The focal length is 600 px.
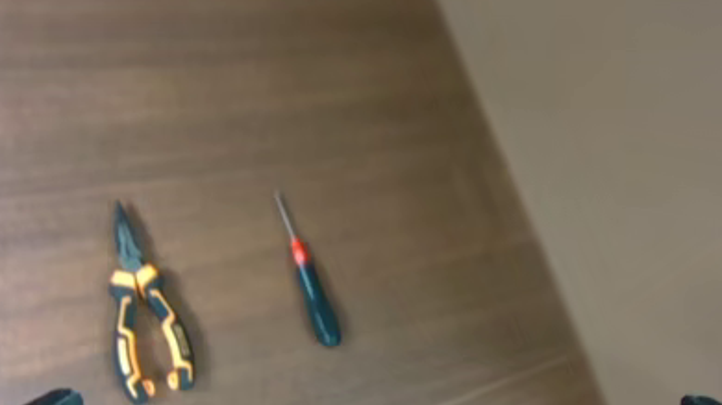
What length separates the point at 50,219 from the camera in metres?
0.499

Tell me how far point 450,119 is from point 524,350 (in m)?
0.253

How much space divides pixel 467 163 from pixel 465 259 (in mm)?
108

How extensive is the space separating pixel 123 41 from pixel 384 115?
26.3 centimetres

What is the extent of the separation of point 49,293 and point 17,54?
224 mm

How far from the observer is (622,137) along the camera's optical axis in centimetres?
52.6

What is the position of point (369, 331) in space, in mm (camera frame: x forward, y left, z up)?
(534, -8, -115)

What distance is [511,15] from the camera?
0.623 meters

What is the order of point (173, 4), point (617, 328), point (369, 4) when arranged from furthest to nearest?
point (369, 4) > point (173, 4) > point (617, 328)

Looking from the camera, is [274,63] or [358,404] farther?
[274,63]

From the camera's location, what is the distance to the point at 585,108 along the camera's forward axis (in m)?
0.556

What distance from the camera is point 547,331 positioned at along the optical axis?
581 millimetres

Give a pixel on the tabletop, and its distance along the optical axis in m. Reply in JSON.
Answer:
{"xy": [167, 56], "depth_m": 0.587}

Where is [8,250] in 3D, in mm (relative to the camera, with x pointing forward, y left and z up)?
(481, 277, -38)

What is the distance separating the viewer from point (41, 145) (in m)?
0.521

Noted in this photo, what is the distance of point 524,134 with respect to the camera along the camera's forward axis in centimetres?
63.0

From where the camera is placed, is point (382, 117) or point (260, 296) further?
point (382, 117)

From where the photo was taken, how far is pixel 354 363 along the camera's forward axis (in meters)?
0.519
